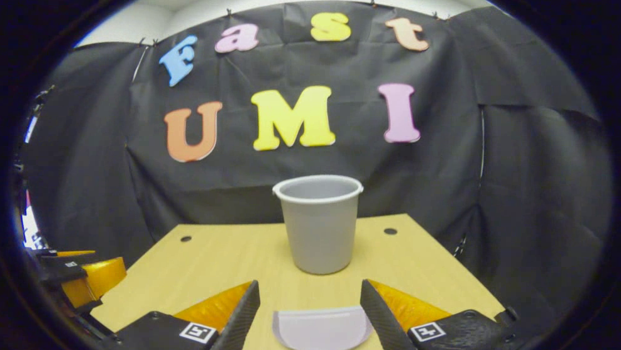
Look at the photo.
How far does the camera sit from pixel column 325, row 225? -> 39.2 cm
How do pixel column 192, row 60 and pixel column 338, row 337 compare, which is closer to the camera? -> pixel column 338, row 337
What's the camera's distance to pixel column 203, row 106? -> 74.8 cm
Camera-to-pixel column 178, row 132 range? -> 75.8 cm
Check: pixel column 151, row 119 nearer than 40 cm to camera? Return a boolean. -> false
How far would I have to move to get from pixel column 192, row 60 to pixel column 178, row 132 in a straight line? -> 42.3 cm
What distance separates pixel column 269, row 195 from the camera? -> 80.6 cm
